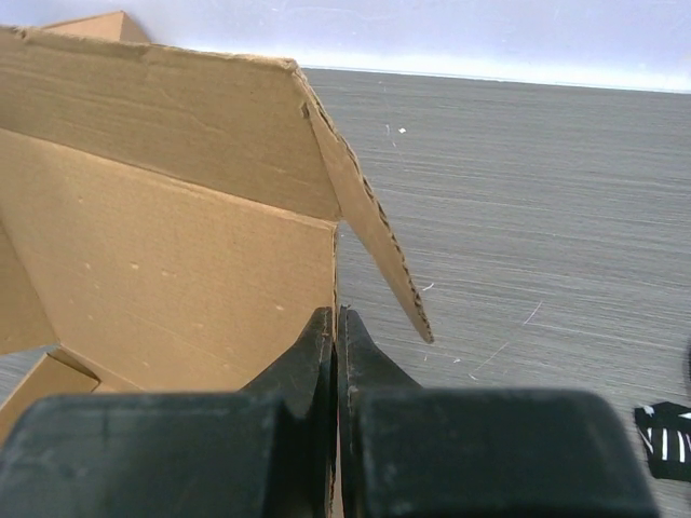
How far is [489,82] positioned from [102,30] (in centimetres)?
52.8

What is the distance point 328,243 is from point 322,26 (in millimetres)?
508

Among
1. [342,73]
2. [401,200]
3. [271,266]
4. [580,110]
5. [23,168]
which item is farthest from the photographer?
[342,73]

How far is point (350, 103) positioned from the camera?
53.7cm

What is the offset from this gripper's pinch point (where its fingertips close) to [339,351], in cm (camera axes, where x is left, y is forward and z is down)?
(-0.2, -4.6, 0.3)

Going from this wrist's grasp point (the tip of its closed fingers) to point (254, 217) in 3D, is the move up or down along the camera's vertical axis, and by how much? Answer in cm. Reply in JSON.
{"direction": "up", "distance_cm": 3.5}

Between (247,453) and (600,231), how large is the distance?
45.2 centimetres

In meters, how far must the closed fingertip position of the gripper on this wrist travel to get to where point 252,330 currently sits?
0.066

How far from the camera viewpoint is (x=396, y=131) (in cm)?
50.2

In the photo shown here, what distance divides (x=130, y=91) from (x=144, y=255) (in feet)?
0.294

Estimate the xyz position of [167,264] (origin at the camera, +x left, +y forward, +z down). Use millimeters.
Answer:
(83, 203, 0)

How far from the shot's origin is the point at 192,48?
0.636m

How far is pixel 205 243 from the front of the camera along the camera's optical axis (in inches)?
7.14

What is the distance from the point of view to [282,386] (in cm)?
8.1

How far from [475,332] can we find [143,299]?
264mm

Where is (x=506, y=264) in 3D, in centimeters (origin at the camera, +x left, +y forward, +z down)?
(-15.6, 39.5, 0.1)

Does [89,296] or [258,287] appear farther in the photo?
[89,296]

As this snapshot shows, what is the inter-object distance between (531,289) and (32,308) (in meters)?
0.398

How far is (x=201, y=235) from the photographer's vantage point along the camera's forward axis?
180mm

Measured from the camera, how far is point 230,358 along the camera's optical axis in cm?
22.3

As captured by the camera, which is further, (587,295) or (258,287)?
(587,295)

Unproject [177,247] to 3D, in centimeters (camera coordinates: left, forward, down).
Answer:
(7.4, 19.3, -0.7)

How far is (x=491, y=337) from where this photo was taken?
14.19 inches

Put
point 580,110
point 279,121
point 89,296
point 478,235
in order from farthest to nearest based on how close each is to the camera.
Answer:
1. point 580,110
2. point 478,235
3. point 89,296
4. point 279,121

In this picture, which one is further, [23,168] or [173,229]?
[23,168]

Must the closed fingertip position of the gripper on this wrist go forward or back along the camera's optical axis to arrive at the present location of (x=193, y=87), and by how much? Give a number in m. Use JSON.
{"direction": "back", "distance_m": 0.022}

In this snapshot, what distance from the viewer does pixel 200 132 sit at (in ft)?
0.466
